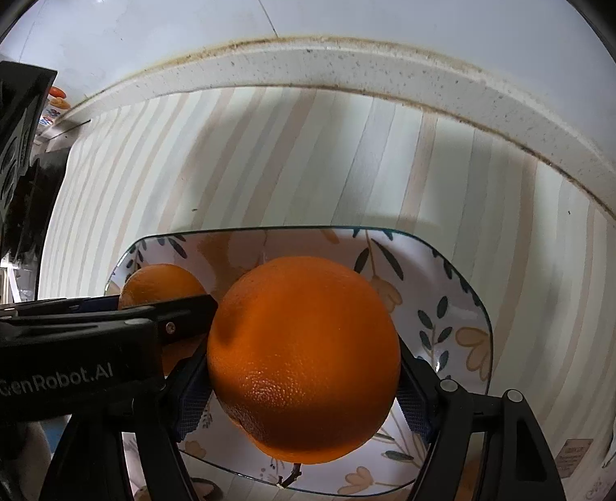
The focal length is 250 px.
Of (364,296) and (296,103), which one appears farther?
(296,103)

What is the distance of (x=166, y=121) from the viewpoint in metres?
0.21

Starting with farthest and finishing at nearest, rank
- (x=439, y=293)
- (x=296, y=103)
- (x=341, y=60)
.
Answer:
(x=296, y=103), (x=341, y=60), (x=439, y=293)

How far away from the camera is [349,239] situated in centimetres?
12.3

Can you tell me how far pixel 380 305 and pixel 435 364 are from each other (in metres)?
0.07

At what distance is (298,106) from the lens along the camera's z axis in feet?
0.57

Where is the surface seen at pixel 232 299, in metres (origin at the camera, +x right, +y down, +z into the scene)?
(-0.025, 0.016, 0.078)

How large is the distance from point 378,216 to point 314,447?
0.12 metres

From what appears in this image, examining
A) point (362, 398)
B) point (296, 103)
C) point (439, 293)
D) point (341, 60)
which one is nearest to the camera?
point (362, 398)

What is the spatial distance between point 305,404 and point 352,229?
0.08 m

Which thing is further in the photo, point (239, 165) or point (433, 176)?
point (239, 165)

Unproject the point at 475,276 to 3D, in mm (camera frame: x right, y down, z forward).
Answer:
(102, 14, 127)

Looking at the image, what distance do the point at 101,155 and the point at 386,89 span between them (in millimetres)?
359

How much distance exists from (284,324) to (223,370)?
0.03m

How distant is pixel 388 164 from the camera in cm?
15.1

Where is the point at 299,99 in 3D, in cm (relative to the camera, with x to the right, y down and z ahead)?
(-0.6, -12.0, 17.5)

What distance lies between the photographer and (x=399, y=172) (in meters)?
0.15

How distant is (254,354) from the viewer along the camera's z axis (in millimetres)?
66

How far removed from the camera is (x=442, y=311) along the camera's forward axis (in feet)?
0.37

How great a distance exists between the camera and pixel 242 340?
69 millimetres

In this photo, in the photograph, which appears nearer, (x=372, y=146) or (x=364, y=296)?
(x=364, y=296)

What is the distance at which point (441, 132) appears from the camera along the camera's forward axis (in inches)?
5.72

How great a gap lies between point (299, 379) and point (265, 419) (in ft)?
0.07
